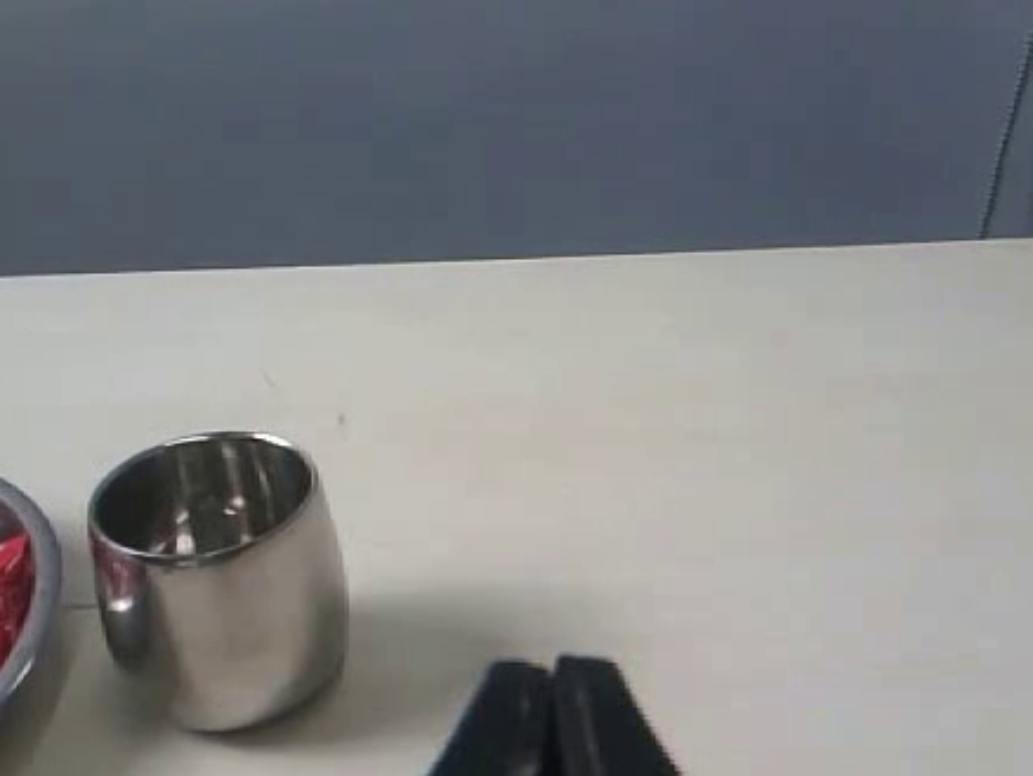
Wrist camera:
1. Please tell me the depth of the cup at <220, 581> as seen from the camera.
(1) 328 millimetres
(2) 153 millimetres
1
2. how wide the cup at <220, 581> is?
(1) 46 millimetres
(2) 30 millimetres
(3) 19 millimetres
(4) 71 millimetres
4
